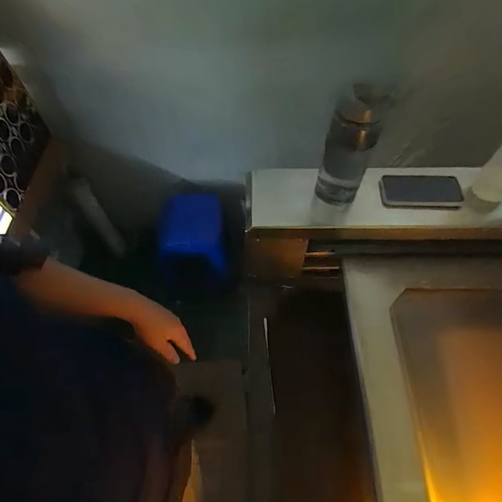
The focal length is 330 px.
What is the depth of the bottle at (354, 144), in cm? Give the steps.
Edge pixels: (371, 83), (325, 203)
Physical size across the line of sight ≈ 24.1 cm
Apparent size = √((371 − 325)² + (203 − 83)²) = 129 px
Distance = focal length × physical size / apparent size = 330 × 24.1 / 129 = 61.7 cm
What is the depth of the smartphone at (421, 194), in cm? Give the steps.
Edge pixels: (379, 191), (462, 192)
Physical size across the line of sight ≈ 17.8 cm
Apparent size = √((462 − 379)² + (192 − 191)²) = 83 px
Distance = focal length × physical size / apparent size = 330 × 17.8 / 83 = 70.8 cm
